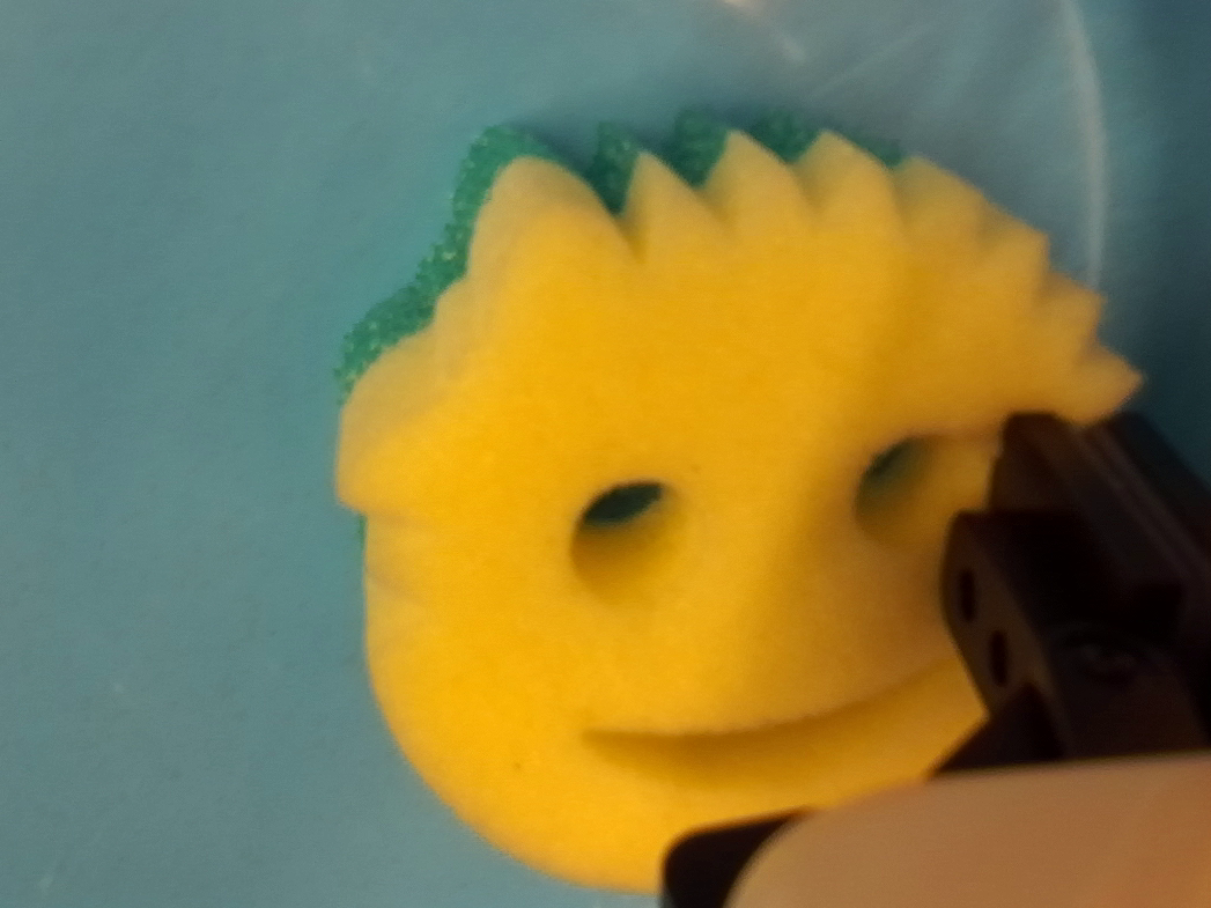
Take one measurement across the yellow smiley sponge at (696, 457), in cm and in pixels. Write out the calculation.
Physical span ≈ 9.9 cm
Opposite edges: (510, 852), (847, 139)
Apparent span = sqrt((847 - 510)^2 + (852 - 139)^2) = 789 px
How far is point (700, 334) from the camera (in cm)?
13.6
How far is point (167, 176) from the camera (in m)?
0.149
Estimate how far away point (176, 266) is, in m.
0.155
